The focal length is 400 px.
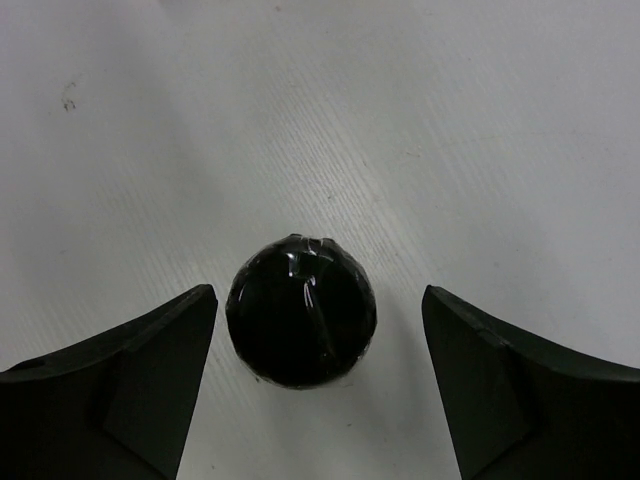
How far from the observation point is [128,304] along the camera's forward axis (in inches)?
8.17

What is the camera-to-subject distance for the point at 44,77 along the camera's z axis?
0.220 metres

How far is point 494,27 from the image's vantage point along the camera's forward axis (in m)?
0.218

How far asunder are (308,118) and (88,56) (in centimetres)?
13.1

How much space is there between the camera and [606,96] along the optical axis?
21.3cm

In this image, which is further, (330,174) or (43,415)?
(330,174)

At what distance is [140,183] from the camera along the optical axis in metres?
0.213

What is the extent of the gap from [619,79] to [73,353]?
0.278m

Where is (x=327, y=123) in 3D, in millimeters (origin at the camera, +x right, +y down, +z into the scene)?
(6, -63, 215)

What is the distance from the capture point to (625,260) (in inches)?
8.06

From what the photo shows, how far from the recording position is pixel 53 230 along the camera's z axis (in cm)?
21.2

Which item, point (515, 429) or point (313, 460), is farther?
point (313, 460)

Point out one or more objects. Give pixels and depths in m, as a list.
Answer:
- small round spice jar [300, 310]: 0.101 m

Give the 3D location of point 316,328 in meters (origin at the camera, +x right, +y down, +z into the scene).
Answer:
(0.000, 0.023, 0.102)

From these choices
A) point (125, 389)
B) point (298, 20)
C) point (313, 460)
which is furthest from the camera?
point (298, 20)

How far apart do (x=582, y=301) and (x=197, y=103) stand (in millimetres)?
232

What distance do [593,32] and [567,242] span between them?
11.9cm

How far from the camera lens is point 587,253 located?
0.206 meters
